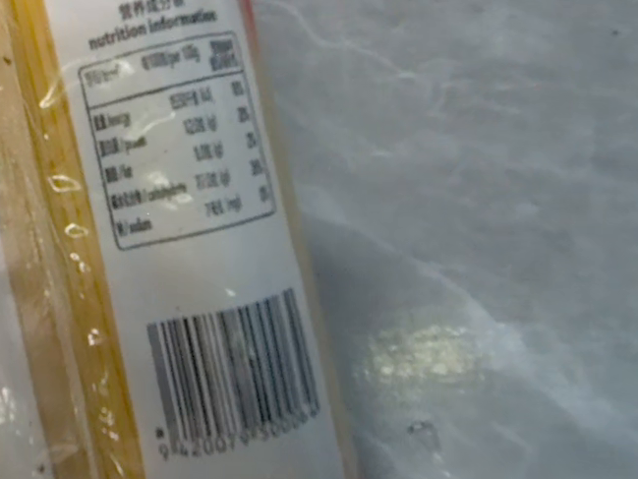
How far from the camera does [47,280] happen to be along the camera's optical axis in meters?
0.103

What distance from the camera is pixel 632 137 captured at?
0.152 meters

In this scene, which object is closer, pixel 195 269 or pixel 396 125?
pixel 195 269

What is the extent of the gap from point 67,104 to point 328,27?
6.0 cm

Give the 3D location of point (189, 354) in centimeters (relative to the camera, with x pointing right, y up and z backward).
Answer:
(-2.1, -1.7, -10.9)

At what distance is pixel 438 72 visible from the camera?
144 mm

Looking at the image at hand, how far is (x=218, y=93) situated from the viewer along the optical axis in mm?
110

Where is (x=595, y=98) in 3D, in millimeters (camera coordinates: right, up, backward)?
(49, 26, -150)

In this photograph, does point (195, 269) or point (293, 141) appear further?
point (293, 141)

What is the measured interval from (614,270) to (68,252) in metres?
0.105

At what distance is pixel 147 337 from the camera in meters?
0.107

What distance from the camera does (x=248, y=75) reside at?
0.378 feet

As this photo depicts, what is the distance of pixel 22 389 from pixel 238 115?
2.22 inches

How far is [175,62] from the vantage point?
105 millimetres

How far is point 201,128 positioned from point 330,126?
0.040m

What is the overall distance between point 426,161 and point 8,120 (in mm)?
83

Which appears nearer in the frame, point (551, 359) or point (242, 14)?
point (242, 14)

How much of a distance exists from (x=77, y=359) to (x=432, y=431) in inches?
2.97

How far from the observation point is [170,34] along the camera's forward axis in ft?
0.343

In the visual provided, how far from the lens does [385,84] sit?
14.3cm

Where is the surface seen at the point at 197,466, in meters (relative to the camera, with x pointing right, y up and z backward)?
(-0.020, -0.034, -0.110)
